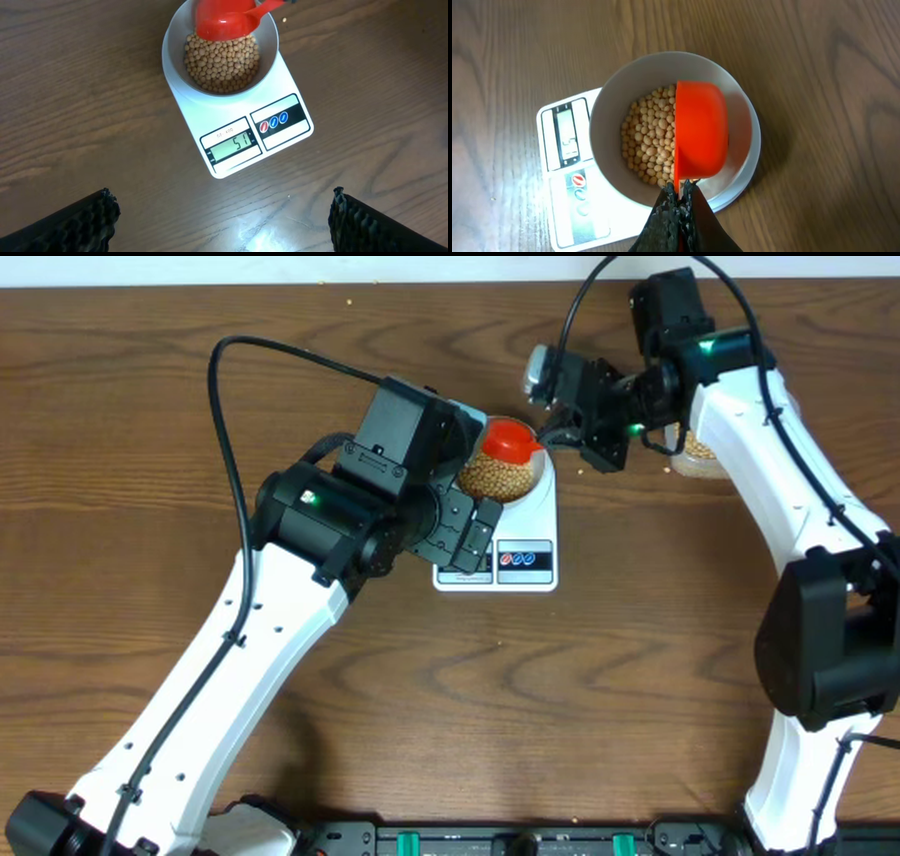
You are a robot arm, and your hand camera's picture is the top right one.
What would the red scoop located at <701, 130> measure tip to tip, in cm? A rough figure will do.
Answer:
6 cm
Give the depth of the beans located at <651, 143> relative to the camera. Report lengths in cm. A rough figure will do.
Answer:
20 cm
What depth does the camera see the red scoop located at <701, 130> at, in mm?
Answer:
121 mm
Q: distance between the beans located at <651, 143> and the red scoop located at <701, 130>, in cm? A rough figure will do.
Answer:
8 cm
